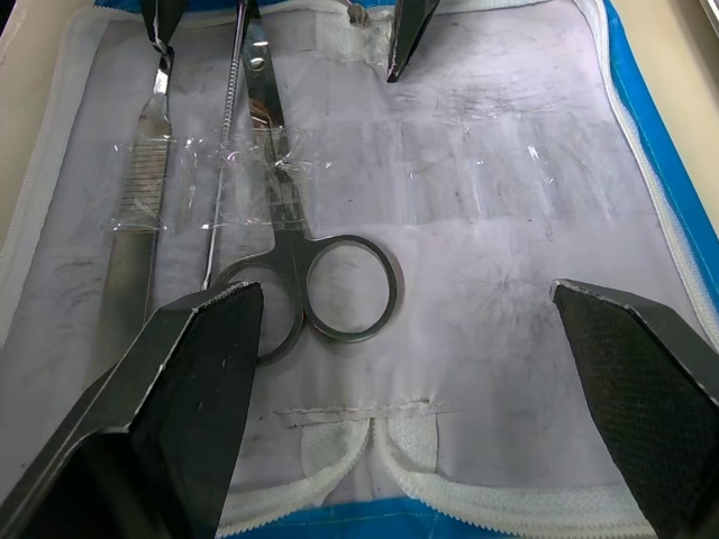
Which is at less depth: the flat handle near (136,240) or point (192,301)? Closer: point (192,301)
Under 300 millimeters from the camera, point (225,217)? yes
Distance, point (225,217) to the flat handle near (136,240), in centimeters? roughly 2.3 centimeters
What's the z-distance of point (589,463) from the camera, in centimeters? 9.1 centimeters.
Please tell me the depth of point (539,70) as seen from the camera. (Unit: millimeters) 140 millimeters from the camera.
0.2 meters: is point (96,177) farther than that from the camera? no
